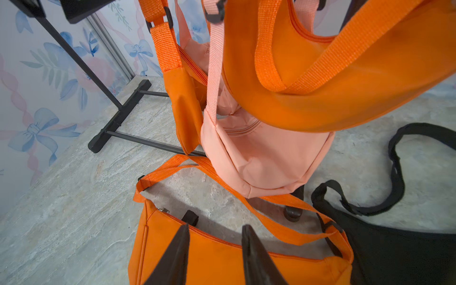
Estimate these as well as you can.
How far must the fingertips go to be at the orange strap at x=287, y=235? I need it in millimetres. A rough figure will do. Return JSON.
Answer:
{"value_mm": 207}
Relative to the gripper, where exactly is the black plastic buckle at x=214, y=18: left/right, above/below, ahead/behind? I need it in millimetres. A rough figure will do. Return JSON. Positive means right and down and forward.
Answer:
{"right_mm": -4, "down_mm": -114, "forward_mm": 94}
